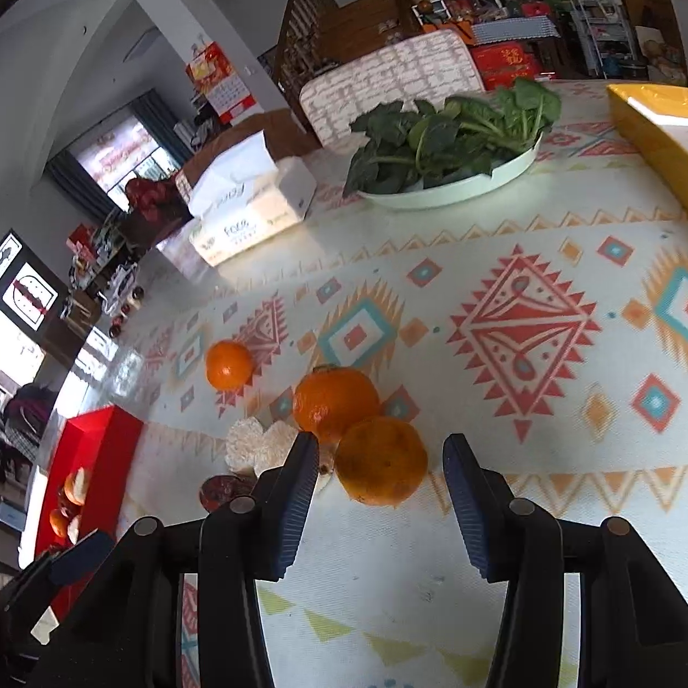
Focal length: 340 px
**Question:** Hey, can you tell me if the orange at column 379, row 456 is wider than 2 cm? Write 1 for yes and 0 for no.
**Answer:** 1

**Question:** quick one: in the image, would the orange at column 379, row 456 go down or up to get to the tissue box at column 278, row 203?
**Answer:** up

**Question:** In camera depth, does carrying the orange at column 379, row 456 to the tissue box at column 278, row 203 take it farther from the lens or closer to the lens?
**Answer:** farther

